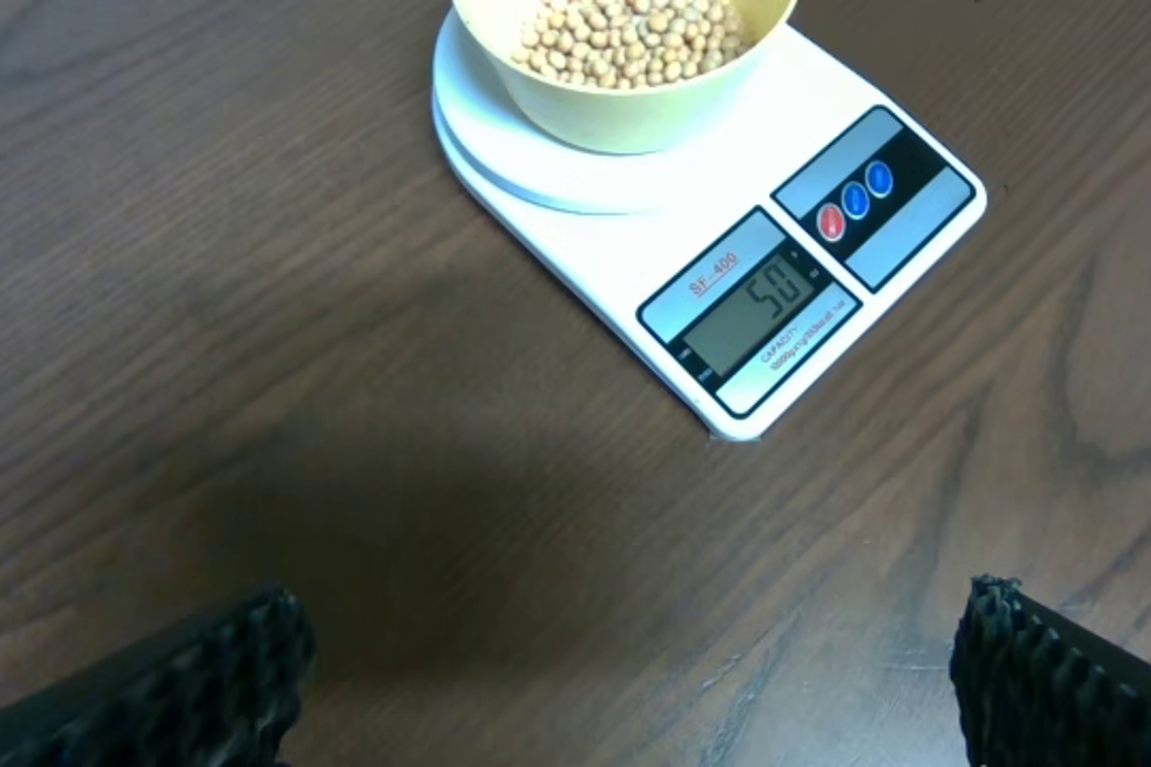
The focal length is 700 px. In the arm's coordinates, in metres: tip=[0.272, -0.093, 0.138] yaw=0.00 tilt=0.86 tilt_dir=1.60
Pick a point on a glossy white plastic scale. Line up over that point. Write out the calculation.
Glossy white plastic scale: at (617, 216)
Where the gripper would land: (647, 657)
Error right in the image ~ -0.012 m
Error up in the image ~ 0.154 m
Image right, in the arm's axes = (cos(yaw), sin(yaw)) = (cos(0.00), sin(0.00)) = (1.000, 0.000)
Image up, in the arm's axes = (-sin(yaw), cos(yaw)) = (0.000, 1.000)
Move = error right * image right + error up * image up = -0.012 * (1.000, 0.000) + 0.154 * (0.000, 1.000) = (-0.012, 0.154) m
Goal = tip + move = (0.272, -0.093) + (-0.012, 0.154) = (0.260, 0.061) m
Distance to move = sqrt((-0.012)**2 + 0.154**2) = 0.154 m
Already lined up (within 0.02 m)? 0.154 >= 0.02, so no
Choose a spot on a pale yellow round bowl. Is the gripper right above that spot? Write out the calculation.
Pale yellow round bowl: at (606, 120)
Where the gripper would land: (647, 657)
Error right in the image ~ -0.013 m
Error up in the image ~ 0.161 m
Image right, in the arm's axes = (cos(yaw), sin(yaw)) = (cos(0.00), sin(0.00)) = (1.000, 0.000)
Image up, in the arm's axes = (-sin(yaw), cos(yaw)) = (0.000, 1.000)
Move = error right * image right + error up * image up = -0.013 * (1.000, 0.000) + 0.161 * (0.000, 1.000) = (-0.013, 0.161) m
Goal = tip + move = (0.272, -0.093) + (-0.013, 0.161) = (0.259, 0.068) m
Distance to move = sqrt((-0.013)**2 + 0.161**2) = 0.162 m
Lined up (within 0.02 m)? 0.162 >= 0.02, so no
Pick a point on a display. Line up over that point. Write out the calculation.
Display: at (749, 316)
Where the gripper would land: (647, 657)
Error right in the image ~ 0.036 m
Error up in the image ~ 0.115 m
Image right, in the arm's axes = (cos(yaw), sin(yaw)) = (cos(0.00), sin(0.00)) = (1.000, 0.000)
Image up, in the arm's axes = (-sin(yaw), cos(yaw)) = (0.000, 1.000)
Move = error right * image right + error up * image up = 0.036 * (1.000, 0.000) + 0.115 * (0.000, 1.000) = (0.036, 0.115) m
Goal = tip + move = (0.272, -0.093) + (0.036, 0.115) = (0.308, 0.022) m
Distance to move = sqrt(0.036**2 + 0.115**2) = 0.121 m
Already lined up (within 0.02 m)? 0.121 >= 0.02, so no
